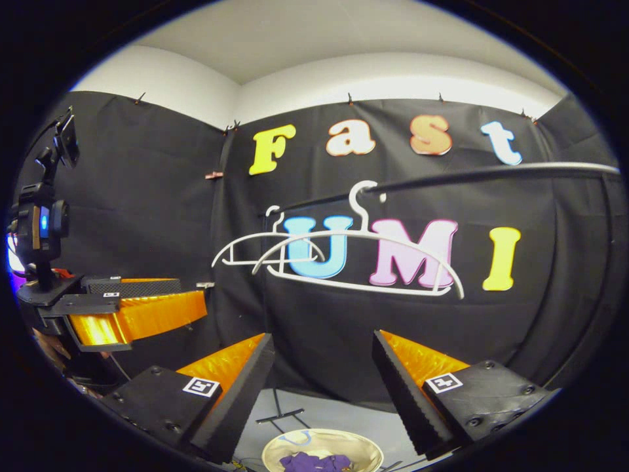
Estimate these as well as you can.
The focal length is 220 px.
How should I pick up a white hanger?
Grip its frame and lift the hook clear of the rail.
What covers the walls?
The walls are covered with black fabric.
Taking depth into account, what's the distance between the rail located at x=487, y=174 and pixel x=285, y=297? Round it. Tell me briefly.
Close to 93 centimetres.
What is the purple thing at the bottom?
It looks like a piece of purple cloth in a round, pale container.
